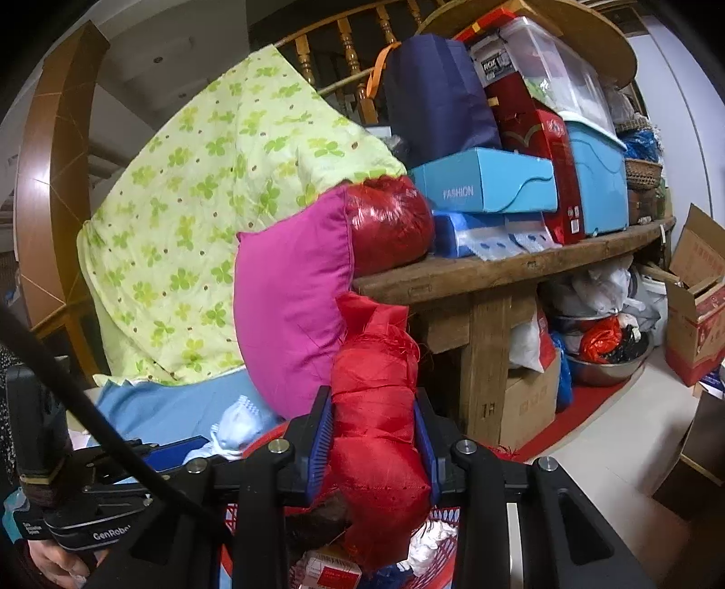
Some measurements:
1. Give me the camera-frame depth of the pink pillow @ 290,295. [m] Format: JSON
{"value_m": 0.323}
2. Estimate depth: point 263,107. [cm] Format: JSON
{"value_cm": 75.6}
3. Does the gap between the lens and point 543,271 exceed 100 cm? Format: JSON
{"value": false}
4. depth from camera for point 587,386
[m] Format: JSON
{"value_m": 0.861}
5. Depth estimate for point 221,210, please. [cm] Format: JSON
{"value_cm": 94.2}
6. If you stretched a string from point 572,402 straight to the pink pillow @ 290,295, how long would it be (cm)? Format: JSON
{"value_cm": 107.2}
